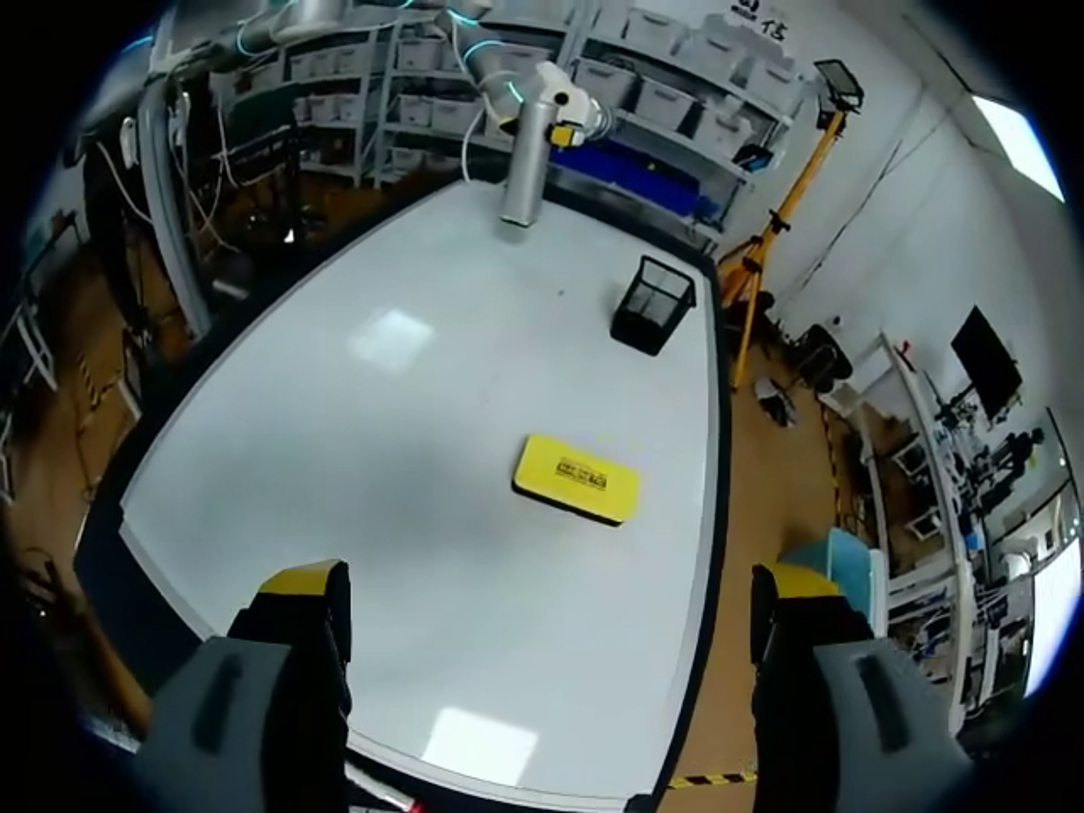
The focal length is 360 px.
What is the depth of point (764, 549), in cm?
127.0
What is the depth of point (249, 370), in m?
0.289
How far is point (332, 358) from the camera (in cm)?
33.0
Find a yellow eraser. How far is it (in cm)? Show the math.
Pixel: (573, 481)
Edge pixels: (521, 460), (636, 501)
Apparent span = sqrt((636 - 521)^2 + (501 - 460)^2) = 122 px
Real span ≈ 10.7 cm
Depth = focal length * real span / apparent span = 360 * 10.7 / 122 = 31.6 cm
